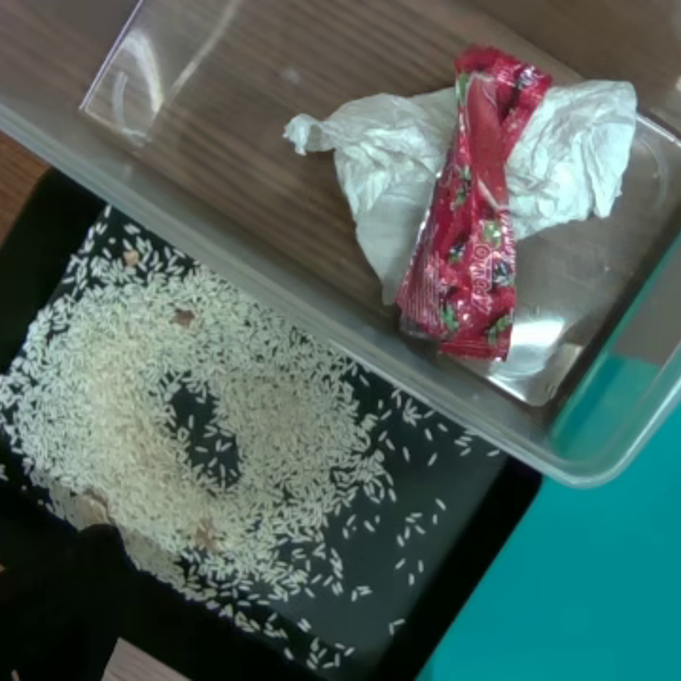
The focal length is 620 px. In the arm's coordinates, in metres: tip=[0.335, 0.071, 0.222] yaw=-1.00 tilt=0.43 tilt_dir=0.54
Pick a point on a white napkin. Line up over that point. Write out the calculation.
White napkin: pixel (388, 133)
Where the gripper would land: (417, 397)
Gap right in the image ≈ -0.014 m
Gap up in the image ≈ 0.118 m
Image right, in the arm's axes = (cos(yaw), sin(yaw)) = (cos(-1.00), sin(-1.00)) = (0.540, -0.841)
Image up, in the arm's axes = (-sin(yaw), cos(yaw)) = (0.841, 0.540)
Move = gap right * image right + gap up * image up = -0.014 * (0.540, -0.841) + 0.118 * (0.841, 0.540) = (0.092, 0.075) m
Target = tip + move = (0.335, 0.071) + (0.092, 0.075) = (0.427, 0.146) m
Length of the move = sqrt(0.092^2 + 0.075^2) = 0.119 m
Lined up before moving (within 0.02 m)? 0.119 >= 0.02, so no
